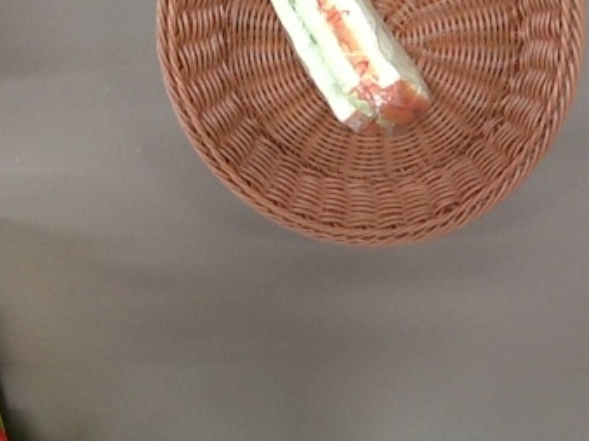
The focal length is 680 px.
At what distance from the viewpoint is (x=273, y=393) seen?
641 mm

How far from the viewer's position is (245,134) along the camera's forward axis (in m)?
0.54

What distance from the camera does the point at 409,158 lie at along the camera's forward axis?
0.53 meters

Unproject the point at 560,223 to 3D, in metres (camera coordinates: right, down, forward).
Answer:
(0.223, 0.002, 0.543)

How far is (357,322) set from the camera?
0.60 metres

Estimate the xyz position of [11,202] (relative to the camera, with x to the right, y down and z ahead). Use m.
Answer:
(-0.238, -0.014, 0.612)

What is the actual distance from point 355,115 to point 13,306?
403 millimetres

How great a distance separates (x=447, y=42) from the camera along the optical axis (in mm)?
499

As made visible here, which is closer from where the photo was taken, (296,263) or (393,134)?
(393,134)

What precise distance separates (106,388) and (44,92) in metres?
0.28

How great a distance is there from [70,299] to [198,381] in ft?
0.45

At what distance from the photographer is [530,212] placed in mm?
544

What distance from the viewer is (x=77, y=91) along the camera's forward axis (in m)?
0.57

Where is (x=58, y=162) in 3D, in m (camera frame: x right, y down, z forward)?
(-0.193, -0.047, 0.593)

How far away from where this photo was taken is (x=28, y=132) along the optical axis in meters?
0.59

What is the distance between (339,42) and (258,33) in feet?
0.37

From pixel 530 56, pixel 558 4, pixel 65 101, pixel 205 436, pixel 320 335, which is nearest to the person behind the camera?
pixel 558 4

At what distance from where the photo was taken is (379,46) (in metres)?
0.41

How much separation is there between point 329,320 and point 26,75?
0.32 meters

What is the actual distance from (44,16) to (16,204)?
160 mm

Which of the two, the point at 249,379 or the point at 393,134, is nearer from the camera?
the point at 393,134

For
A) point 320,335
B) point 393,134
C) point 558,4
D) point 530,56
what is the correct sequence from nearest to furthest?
point 558,4, point 530,56, point 393,134, point 320,335

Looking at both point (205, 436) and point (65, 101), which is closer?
point (65, 101)
